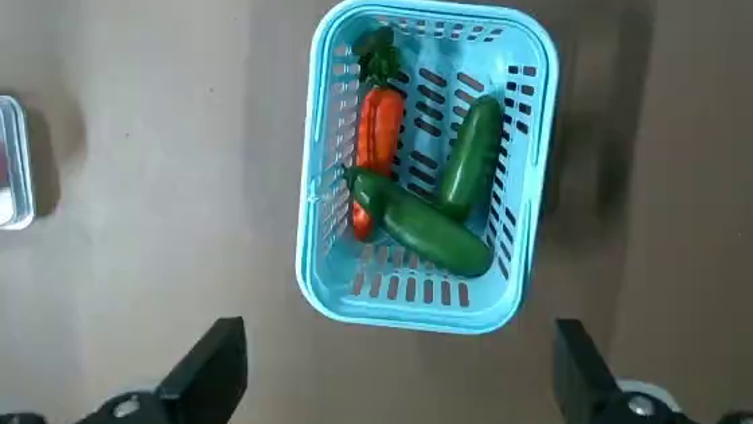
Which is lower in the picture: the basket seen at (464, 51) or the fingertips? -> the fingertips
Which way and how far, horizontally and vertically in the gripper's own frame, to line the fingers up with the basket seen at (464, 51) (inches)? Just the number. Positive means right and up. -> +1.7, +4.0
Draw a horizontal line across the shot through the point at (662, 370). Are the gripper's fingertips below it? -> no
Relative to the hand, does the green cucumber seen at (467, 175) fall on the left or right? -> right
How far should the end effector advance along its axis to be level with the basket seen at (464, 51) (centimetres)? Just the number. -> 42.1
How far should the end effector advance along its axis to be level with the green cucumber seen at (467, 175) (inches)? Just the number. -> 15.0
